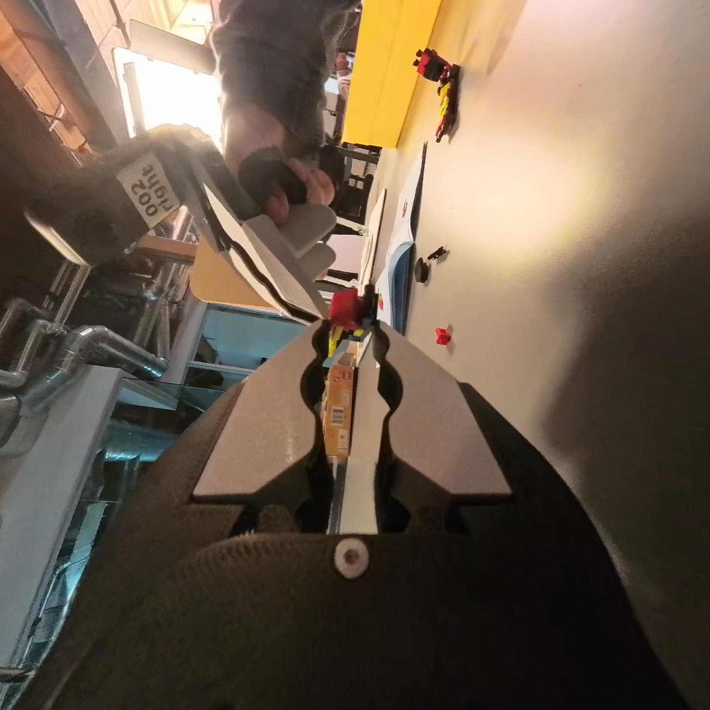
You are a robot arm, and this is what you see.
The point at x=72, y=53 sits 1.92 m from the camera.
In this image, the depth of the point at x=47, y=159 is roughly 2.27 m.
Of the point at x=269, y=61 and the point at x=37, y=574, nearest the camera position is the point at x=269, y=61.
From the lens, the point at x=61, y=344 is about 2.48 m away.
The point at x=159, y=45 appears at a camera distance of 0.73 m.
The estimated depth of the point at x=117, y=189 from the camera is 0.19 m.
